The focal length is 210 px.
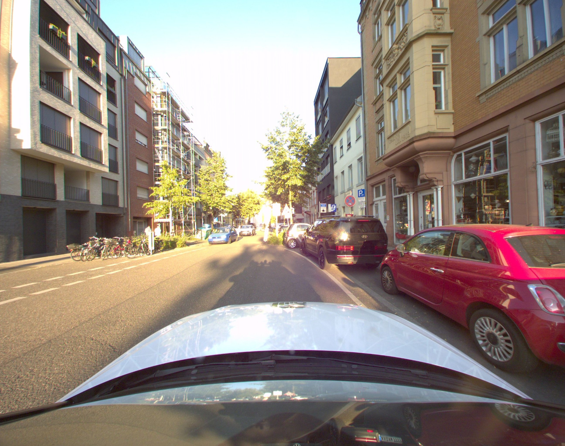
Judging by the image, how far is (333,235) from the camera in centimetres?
603

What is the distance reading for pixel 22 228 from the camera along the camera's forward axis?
11267 mm

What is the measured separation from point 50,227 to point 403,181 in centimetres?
2043

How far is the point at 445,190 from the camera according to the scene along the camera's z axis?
7.96 meters

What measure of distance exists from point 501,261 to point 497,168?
240 inches

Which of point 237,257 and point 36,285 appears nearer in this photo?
point 36,285

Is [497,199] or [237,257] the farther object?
[237,257]

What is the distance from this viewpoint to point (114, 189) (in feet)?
59.1

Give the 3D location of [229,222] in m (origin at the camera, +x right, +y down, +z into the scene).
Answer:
(-16.71, 0.27, 62.51)

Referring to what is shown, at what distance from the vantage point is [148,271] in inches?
289

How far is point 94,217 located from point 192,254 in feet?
35.0

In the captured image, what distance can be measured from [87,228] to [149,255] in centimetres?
761

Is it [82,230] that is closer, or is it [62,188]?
[62,188]

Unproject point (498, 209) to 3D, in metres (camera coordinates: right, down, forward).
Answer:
(7.37, -0.41, 7.36)

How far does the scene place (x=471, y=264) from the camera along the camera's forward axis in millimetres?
2595

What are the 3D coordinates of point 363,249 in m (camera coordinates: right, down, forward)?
(2.19, 0.78, 6.00)

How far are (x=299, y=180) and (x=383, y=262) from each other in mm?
12755

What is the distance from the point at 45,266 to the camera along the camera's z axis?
9710 millimetres

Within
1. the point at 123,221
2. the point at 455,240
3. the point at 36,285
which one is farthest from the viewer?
the point at 123,221

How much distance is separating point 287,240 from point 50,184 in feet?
48.5

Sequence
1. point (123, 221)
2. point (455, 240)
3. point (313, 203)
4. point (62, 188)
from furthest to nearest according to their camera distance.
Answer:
point (313, 203)
point (123, 221)
point (62, 188)
point (455, 240)

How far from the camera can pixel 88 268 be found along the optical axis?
8596 mm

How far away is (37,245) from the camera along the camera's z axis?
12.5 meters
